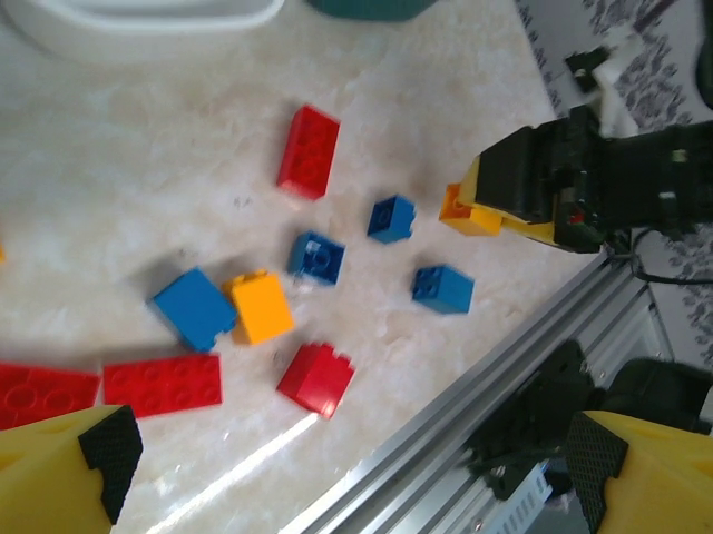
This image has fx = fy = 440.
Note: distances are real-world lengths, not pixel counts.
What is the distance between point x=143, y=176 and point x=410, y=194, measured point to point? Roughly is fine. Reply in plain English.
Close to 222 millimeters.
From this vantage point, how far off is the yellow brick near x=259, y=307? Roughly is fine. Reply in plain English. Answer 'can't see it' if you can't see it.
273 millimeters.
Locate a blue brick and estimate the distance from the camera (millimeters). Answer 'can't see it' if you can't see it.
x=195, y=307, 252 millimeters
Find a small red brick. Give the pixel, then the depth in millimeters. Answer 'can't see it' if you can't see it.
x=315, y=378, 288 millimeters
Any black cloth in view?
no
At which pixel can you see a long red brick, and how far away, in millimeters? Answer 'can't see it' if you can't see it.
x=162, y=382, 248 millimeters
